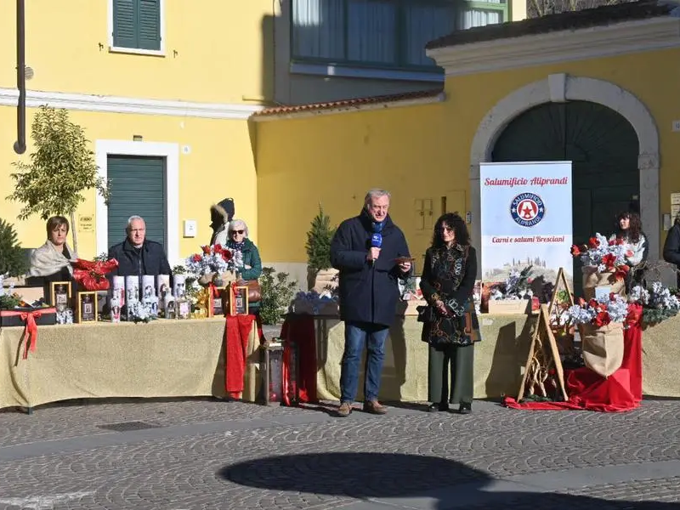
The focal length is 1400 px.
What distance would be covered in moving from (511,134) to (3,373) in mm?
9660

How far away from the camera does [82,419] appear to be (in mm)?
11254

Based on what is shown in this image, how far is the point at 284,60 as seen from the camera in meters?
23.1

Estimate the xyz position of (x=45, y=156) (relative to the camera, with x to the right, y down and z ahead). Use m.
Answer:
(-3.97, -1.32, 18.93)

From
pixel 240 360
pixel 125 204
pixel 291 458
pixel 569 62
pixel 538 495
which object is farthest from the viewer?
pixel 125 204

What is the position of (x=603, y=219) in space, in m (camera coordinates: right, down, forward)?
(3.37, -0.45, 17.85)

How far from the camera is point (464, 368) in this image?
37.4 feet

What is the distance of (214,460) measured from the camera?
9352 mm

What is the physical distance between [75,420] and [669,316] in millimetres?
4963

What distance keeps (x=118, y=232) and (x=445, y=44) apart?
234 inches

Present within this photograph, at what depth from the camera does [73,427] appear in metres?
10.8

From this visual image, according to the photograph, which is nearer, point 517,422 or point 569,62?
point 517,422

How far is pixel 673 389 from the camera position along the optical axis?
11795mm

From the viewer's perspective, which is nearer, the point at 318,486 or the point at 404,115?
the point at 318,486

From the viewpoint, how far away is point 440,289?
37.4 feet

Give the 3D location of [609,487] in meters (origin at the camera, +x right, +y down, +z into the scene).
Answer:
(1.59, 1.37, 8.22)

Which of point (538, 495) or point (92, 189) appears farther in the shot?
point (92, 189)

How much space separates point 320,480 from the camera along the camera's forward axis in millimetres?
8580

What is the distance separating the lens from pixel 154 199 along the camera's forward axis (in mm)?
21887

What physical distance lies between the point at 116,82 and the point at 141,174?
1462 mm

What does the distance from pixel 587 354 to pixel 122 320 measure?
3905 mm

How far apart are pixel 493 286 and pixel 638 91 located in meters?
6.05

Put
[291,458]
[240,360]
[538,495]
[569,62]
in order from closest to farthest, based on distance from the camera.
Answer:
[538,495] < [291,458] < [240,360] < [569,62]
